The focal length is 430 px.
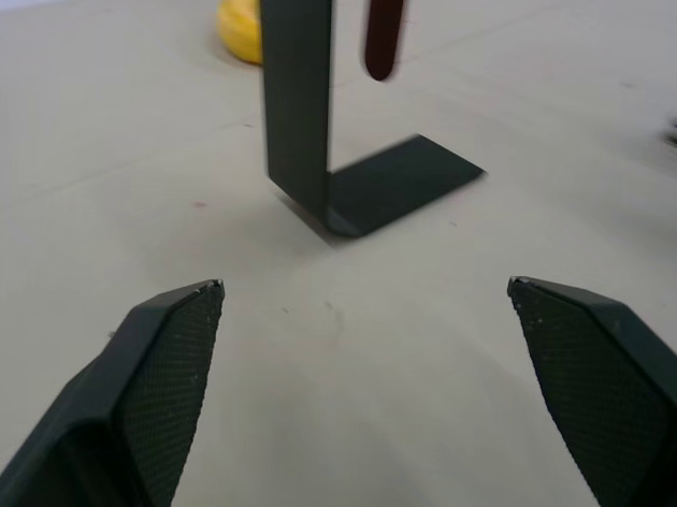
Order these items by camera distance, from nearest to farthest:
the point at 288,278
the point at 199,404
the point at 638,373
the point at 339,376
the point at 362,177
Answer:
the point at 638,373 < the point at 199,404 < the point at 339,376 < the point at 288,278 < the point at 362,177

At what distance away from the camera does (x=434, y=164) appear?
254 mm

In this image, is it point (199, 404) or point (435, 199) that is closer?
point (199, 404)

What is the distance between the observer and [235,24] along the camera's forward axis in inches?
13.57

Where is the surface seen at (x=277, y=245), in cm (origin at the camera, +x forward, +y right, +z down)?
(20.7, -3.0, -0.4)

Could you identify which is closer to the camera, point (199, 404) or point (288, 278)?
point (199, 404)

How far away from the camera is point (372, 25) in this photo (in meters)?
0.173

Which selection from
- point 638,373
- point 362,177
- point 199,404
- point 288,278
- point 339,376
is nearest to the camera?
point 638,373

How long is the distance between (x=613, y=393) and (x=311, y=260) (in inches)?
5.76

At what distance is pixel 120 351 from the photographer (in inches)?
2.50

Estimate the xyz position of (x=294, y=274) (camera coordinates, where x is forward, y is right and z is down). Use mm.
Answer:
(194, -20, 10)

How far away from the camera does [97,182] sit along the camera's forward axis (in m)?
0.240

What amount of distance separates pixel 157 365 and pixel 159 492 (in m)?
0.020

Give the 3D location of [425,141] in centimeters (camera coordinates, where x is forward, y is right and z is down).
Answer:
(27.1, 5.5, -7.2)

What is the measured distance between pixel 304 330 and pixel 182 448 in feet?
0.315

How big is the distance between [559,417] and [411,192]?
0.166 meters

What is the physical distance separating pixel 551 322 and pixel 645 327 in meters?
0.018

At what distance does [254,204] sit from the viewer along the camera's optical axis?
228 mm

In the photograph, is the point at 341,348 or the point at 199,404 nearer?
the point at 199,404

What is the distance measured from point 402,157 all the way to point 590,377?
0.202 meters

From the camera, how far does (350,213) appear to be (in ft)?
0.722

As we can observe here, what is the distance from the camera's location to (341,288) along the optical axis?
189mm

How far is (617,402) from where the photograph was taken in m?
0.066
